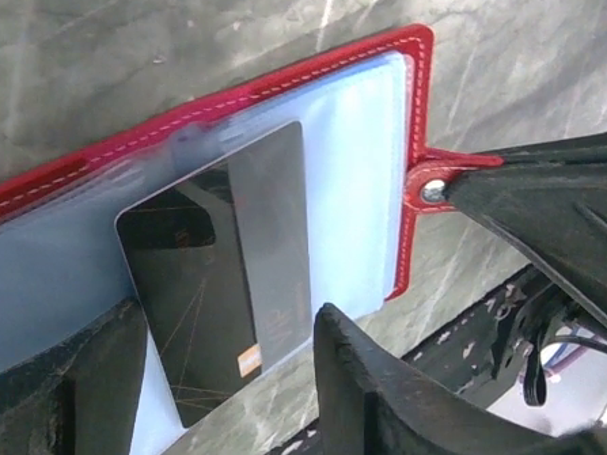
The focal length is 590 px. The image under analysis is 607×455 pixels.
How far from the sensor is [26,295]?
0.406ft

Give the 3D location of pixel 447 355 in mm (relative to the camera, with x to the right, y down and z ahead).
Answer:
(78, 70, 327)

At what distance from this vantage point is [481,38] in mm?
208

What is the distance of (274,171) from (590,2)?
0.175 meters

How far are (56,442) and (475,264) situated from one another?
24.9 centimetres

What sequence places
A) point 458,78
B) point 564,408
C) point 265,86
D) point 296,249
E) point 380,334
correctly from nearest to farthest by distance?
point 265,86, point 296,249, point 458,78, point 380,334, point 564,408

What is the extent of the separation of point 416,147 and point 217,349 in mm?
89

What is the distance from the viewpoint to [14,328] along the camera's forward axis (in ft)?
0.410

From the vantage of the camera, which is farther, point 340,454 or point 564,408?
point 564,408

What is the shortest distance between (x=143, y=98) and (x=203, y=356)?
75mm

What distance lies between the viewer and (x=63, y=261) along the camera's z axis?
0.127 meters

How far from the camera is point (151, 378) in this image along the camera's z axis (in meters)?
0.155

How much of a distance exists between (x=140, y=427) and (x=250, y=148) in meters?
0.086

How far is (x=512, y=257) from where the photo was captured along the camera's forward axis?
325 millimetres

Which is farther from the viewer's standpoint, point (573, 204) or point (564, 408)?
point (564, 408)

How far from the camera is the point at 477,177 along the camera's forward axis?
183mm

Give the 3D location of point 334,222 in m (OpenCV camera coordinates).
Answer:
(0.009, -0.002, 0.177)

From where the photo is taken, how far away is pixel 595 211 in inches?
7.04

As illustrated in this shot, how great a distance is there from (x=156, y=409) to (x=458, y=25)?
0.500ft

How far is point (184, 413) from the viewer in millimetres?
172

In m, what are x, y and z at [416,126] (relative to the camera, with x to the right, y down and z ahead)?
(0.035, -0.031, 0.189)

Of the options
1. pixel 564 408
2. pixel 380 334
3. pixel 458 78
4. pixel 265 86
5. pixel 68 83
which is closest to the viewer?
pixel 68 83

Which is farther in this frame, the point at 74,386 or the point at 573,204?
the point at 573,204
